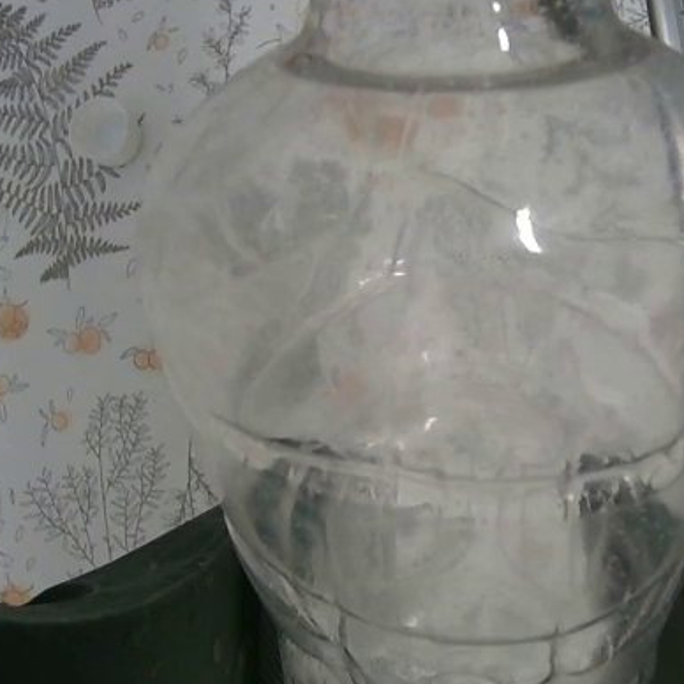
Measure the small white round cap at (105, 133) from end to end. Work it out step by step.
Physical size ~ 3.1 cm
Edge pixels: (93, 159), (120, 104)
Apparent size = sqrt((120 - 93)**2 + (159 - 104)**2) = 61 px
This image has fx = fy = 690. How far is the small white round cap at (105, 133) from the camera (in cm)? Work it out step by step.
Distance = focal length * physical size / apparent size = 690 * 3.1 / 61 = 35.1 cm
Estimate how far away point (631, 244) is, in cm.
32.3
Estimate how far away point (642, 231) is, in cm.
32.4
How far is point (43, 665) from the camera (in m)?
0.050
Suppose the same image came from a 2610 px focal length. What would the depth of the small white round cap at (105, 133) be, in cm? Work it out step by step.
Distance = focal length * physical size / apparent size = 2610 * 3.1 / 61 = 132.6 cm
